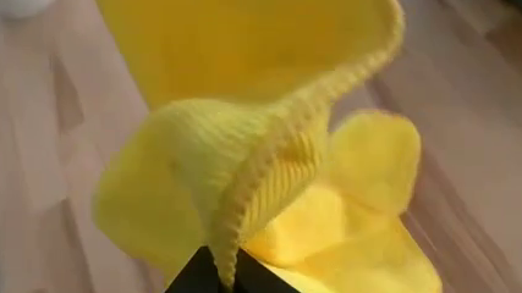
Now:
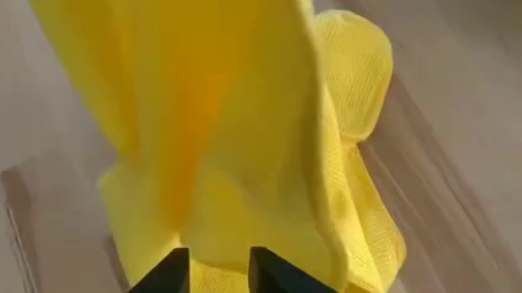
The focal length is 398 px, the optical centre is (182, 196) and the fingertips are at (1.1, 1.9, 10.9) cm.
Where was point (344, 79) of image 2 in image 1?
[380, 165]
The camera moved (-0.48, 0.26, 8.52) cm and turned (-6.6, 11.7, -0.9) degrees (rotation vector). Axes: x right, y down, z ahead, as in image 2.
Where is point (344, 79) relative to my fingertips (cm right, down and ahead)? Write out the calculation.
Same point in image 1: (380, 165)
Lens distortion: small
Corrected for the turn = (380, 165) rotated by (6.6, -11.7, 0.9) degrees = (290, 125)
Parallax in x = 290 - 344 = -54 px
Pixels from centre = 290 - 182 = 108 px
Depth = (focal length * move right - pixels from centre * move ahead) / parallax = (398 * (-0.48) - 108 * 8.52) / (-54) = (-191.04 - 920.16) / (-54) = -1111.2 / (-54) = 20.6 cm
Right of the camera = (x - centre x) * depth / focal length = (344 - 182) * 20.6 / 398 = 8.4 cm
Down from the camera = (y - centre y) * depth / focal length = (79 - 196) * 20.6 / 398 = -6.1 cm
From the fingertips = (right, down, depth) - fingertips = (8.4, -6.1, 20.6) - (1.1, 1.9, 10.9) = (7.3, -8.0, 9.7) cm
Between the fingers? no
